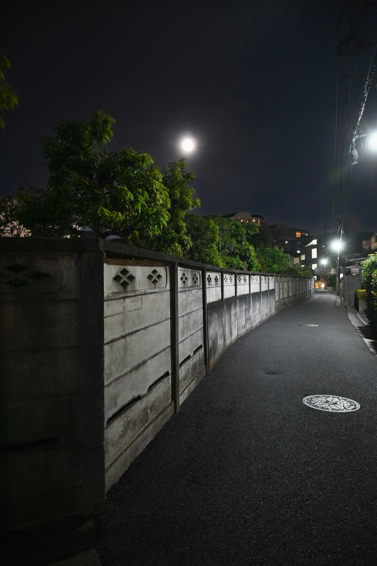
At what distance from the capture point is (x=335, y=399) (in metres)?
4.81

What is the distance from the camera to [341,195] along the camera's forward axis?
81.2 ft

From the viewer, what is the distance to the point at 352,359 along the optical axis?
24.1 feet

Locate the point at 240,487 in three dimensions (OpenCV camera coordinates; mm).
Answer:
(462, 1827, 2736)

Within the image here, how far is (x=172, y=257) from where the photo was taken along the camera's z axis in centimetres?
439

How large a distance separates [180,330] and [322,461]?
8.19 ft

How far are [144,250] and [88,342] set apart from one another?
1338mm

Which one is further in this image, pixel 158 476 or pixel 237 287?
pixel 237 287

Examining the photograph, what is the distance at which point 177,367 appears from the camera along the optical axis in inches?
177

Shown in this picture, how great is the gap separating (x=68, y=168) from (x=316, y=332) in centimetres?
1158

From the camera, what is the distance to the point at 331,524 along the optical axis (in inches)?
89.0

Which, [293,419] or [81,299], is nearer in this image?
[81,299]

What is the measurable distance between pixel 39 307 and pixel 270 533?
7.71 feet

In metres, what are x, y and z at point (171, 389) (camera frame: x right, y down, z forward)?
(-0.24, 1.52, 4.37)

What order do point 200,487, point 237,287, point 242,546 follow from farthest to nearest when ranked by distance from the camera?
1. point 237,287
2. point 200,487
3. point 242,546

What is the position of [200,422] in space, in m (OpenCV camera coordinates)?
(0.16, 1.87, 4.09)

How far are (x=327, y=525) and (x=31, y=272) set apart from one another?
2.88m

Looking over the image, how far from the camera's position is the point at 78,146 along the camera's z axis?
12.1m

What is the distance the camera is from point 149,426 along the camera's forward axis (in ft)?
11.7

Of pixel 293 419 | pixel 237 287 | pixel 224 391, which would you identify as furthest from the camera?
pixel 237 287

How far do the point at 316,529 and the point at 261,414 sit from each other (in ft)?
6.89

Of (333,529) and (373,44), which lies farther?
(373,44)

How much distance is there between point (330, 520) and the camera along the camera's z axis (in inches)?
90.9
